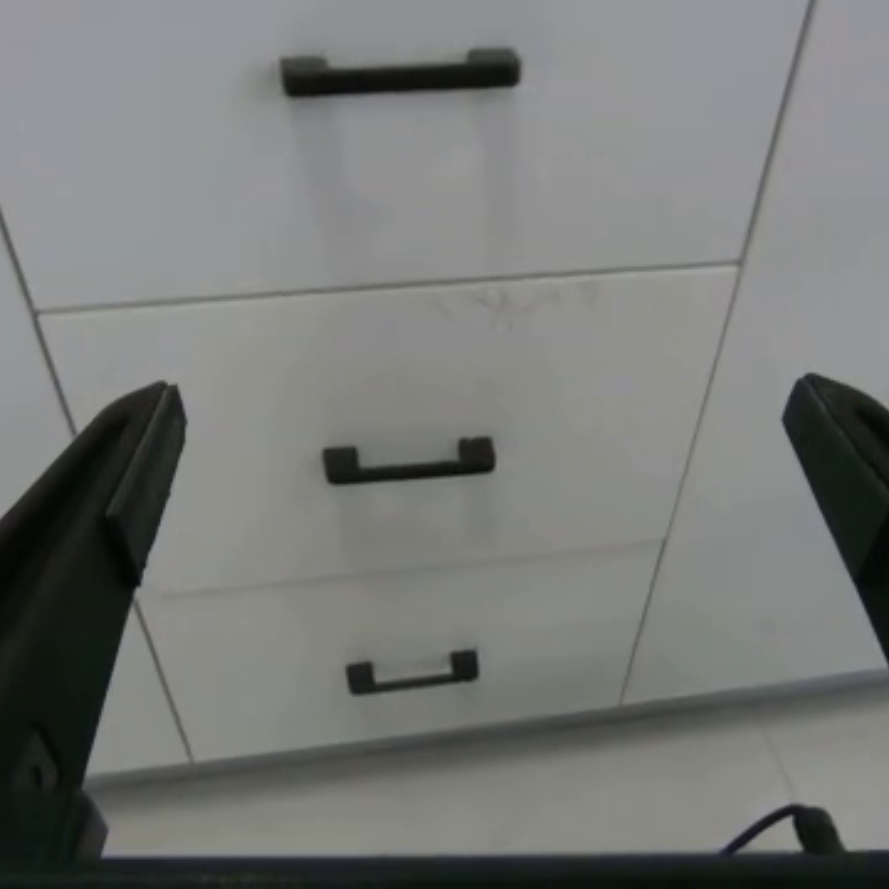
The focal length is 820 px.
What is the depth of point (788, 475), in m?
0.560
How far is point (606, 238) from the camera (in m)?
0.427
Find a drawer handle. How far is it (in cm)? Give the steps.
Pixel: (492, 65)
Opposite edges: (283, 77), (519, 66)
Size in pixels = √((519 - 283)² + (77 - 66)²) = 236 px
Real size ≈ 10.0 cm
Distance = focal length · real size / size in pixels = 820 · 10.0 / 236 = 34.7 cm
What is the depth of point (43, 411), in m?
0.436
